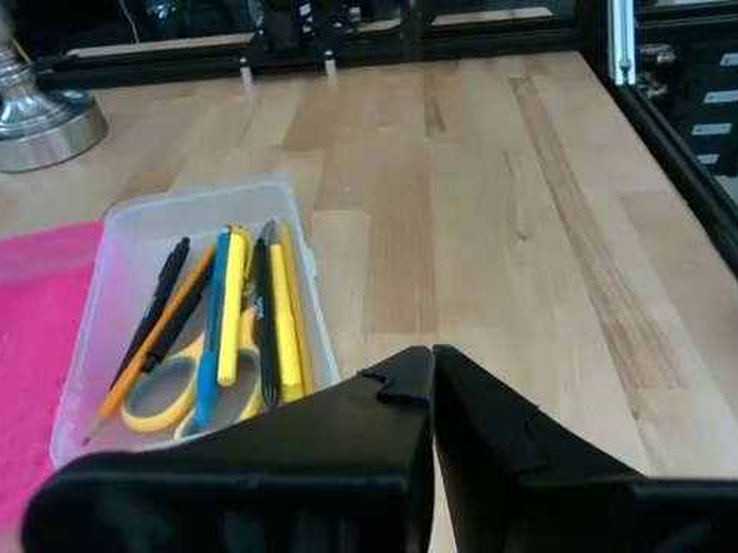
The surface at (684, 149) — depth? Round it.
That's 0.41 m.
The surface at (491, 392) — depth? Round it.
That's 0.08 m.
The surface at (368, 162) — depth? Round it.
That's 0.45 m.
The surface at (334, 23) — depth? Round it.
That's 0.65 m.
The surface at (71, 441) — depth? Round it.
That's 0.23 m.
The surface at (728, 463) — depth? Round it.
That's 0.22 m.
